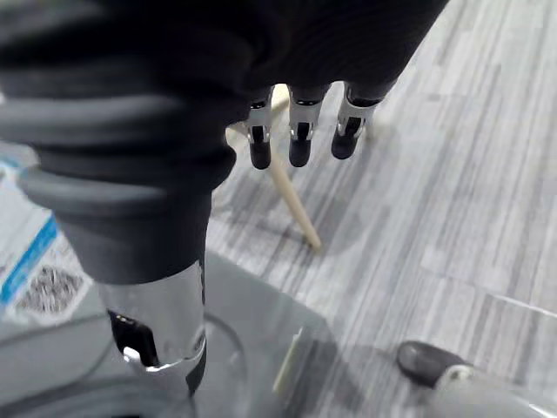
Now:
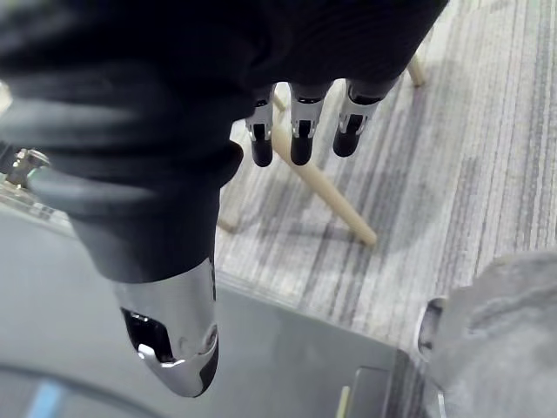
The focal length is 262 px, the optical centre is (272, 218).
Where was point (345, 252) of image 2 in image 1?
[298, 249]
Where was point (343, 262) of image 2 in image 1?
[295, 256]
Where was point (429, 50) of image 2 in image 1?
[382, 114]
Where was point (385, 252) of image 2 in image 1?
[323, 255]
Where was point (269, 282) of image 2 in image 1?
[234, 261]
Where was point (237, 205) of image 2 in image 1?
hidden
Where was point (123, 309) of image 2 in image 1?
on the gripper
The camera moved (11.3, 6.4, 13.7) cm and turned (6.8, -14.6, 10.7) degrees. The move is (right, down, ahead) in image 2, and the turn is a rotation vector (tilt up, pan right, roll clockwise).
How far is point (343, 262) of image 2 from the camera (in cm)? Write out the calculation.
Match in image 1: (295, 256)
Lens distortion: small
With the camera's turn undone = (295, 256) rotated by (-6.8, 14.6, -10.7) degrees = (377, 280)
Shift in x = 377 − 343 = 34 px
Pixels from centre = 377 − 272 = 105 px
Depth = (focal length × move right − pixels from centre × move ahead) ÷ shift = (262 × 11.3 − 105 × 13.7) ÷ 34 = (2960.6 − 1438.5) ÷ 34 = 1522.1 ÷ 34 = 44.8 cm
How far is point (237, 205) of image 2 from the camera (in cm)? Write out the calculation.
Match in image 1: hidden, so can't triangulate
Estimated depth ≈ 74.1 cm
